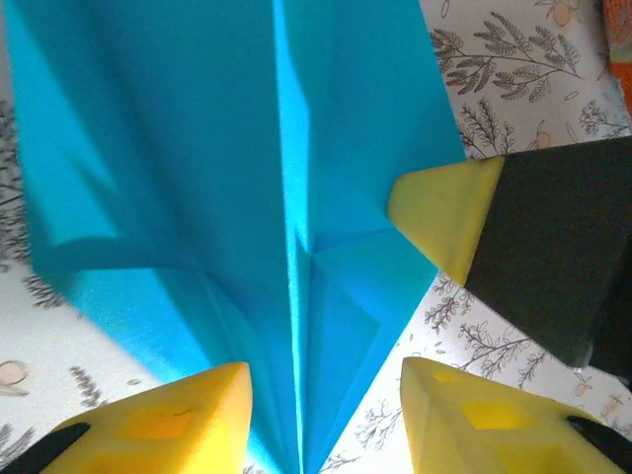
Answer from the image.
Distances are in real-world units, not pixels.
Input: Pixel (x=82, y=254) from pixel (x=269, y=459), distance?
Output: approx. 96 mm
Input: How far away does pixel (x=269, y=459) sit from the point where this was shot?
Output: approx. 139 mm
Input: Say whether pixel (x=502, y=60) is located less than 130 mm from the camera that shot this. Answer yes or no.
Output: no
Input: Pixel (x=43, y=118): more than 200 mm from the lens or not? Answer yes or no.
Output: no
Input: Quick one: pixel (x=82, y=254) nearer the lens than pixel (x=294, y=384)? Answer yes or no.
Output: yes
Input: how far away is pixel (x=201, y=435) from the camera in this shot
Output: approx. 61 mm
